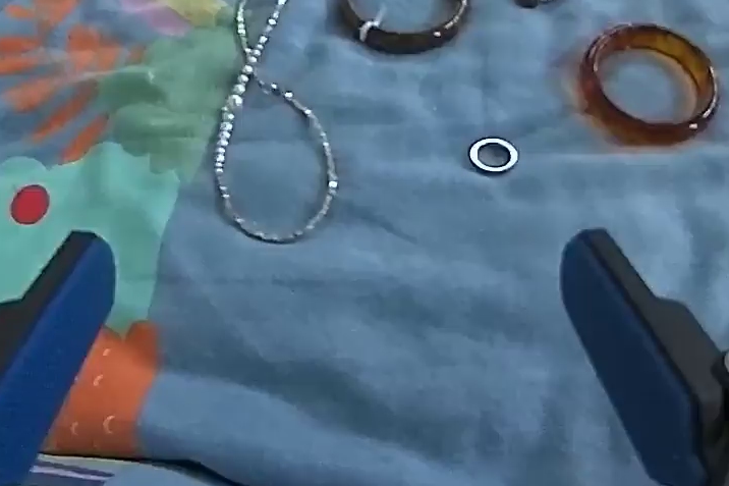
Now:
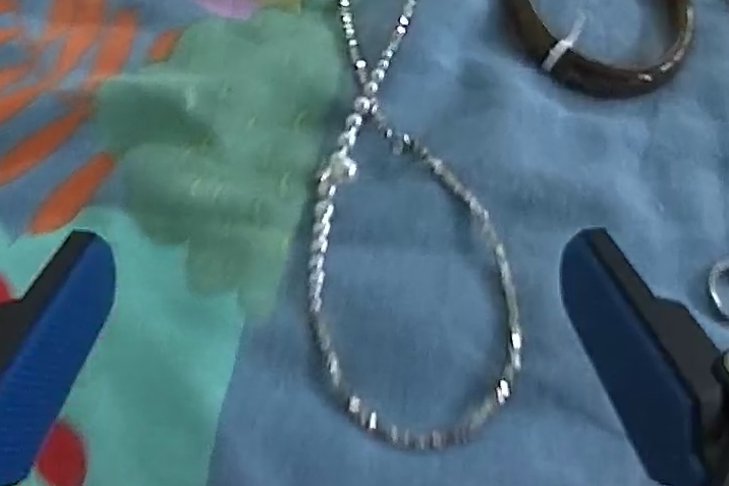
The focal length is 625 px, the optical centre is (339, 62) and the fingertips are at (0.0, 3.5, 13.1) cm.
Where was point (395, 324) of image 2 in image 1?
[264, 179]
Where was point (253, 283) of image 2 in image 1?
[185, 164]
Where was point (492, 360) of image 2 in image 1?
[319, 194]
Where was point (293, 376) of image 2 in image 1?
[206, 208]
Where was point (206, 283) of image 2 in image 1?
[159, 167]
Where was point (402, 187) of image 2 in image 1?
[269, 110]
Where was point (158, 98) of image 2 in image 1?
[132, 80]
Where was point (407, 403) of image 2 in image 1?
[270, 219]
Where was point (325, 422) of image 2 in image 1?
[223, 230]
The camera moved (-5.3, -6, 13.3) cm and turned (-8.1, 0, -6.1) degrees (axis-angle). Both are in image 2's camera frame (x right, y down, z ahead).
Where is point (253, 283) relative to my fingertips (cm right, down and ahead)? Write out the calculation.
In image 1: (185, 164)
Lens distortion: small
Without the rotation = (185, 164) rotated by (8.1, 0, 6.1) degrees = (182, 58)
Parallax in y = 58 - 283 = -225 px
Pixels from centre = 58 - 62 = -4 px
Depth = (focal length · move down - pixels from centre · move ahead) / parallax = (625 · (-6) - (-4) · 13.3) / (-225) = (-3750 - (-53.2)) / (-225) = -3696.8 / (-225) = 16.4 cm
Right of the camera ≈ -2.4 cm
Down from the camera ≈ 6.1 cm
From the fingertips = (right, down, depth) - fingertips = (-2.4, 6.1, 16.4) - (0.0, 3.5, 13.1) = (-2.4, 2.6, 3.3) cm
Is that point where the fingertips would close? no
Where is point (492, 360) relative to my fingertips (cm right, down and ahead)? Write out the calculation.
In image 1: (319, 194)
Lens distortion: too large to triangulate
Depth by eye ≈ 14.7 cm
Right of the camera ≈ 4.0 cm
Down from the camera ≈ 7.8 cm
From the fingertips = (right, down, depth) - fingertips = (4.0, 7.8, 14.7) - (0.0, 3.5, 13.1) = (4.0, 4.3, 1.6) cm
Is that point where the fingertips would close? no
